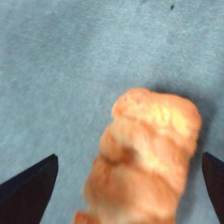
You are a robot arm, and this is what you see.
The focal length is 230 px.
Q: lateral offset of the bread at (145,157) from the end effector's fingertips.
0.8 cm right
